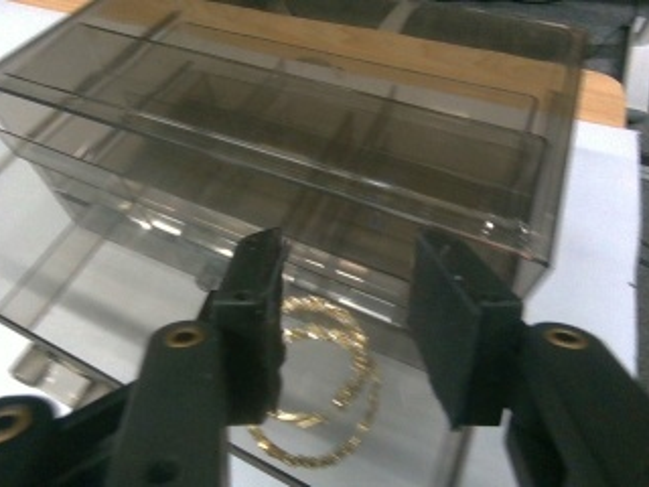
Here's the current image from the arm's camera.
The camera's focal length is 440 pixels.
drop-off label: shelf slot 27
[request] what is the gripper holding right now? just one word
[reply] nothing
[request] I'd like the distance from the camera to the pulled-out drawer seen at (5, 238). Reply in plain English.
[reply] Estimated at 26.3 cm.
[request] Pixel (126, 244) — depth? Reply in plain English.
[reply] About 25.9 cm.
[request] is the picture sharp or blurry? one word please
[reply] blurry
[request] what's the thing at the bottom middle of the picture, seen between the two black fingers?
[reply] it's a gold chain, like a bracelet or necklace.
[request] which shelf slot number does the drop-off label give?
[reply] the label says shelf slot 27.
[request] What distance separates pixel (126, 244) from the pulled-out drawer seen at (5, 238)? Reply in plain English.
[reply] Roughly 8.0 cm in a straight line.
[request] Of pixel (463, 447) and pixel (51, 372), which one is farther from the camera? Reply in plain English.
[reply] Pixel (463, 447), it's more distant.
